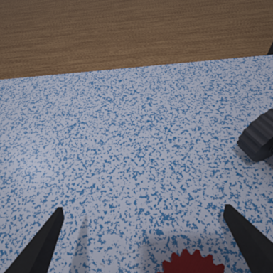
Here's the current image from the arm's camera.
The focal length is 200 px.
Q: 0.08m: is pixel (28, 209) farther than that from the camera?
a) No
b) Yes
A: b
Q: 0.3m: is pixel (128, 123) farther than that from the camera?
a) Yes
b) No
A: b
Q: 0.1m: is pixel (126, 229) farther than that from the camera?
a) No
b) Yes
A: b
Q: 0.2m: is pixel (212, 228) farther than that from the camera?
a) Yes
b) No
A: b
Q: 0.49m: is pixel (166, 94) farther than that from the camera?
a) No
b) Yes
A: a
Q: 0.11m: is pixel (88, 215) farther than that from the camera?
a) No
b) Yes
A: b
